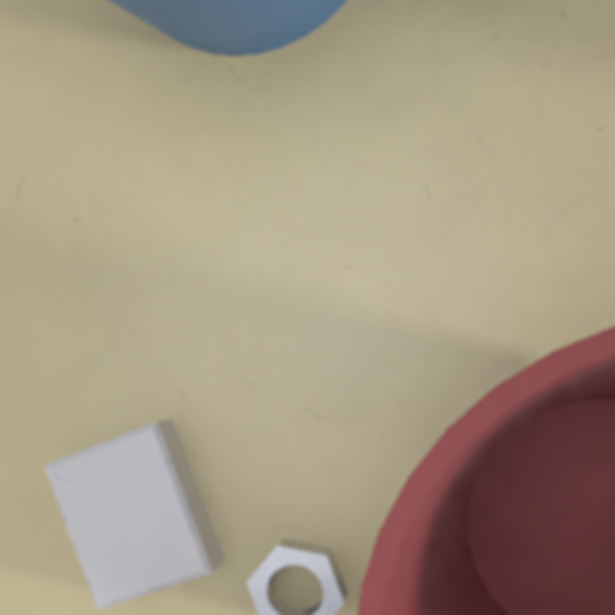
What distance is the nut seen at (284, 613) from the camera at?

21.9 centimeters

Please tell me the depth of pixel (234, 131) as seen from the camera.

23.2 centimeters

how far apart the block seen at (134, 515) and pixel (301, 544)

3.9 centimeters

How far from the camera would you say the block seen at (134, 515) is?

21.7 centimeters

Estimate the distance between the camera and pixel (75, 143).

23.8 centimeters

